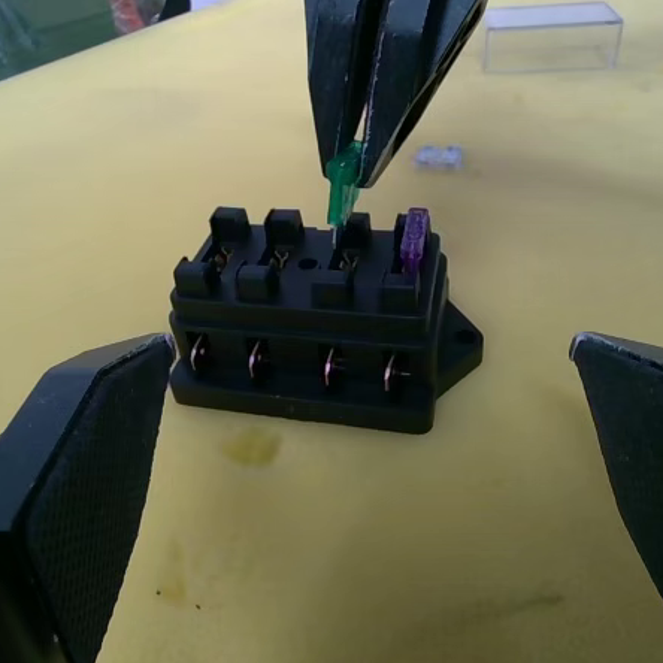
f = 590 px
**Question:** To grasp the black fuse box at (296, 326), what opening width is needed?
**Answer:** approximately 4 centimetres

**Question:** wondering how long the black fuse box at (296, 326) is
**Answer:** approximately 7 centimetres

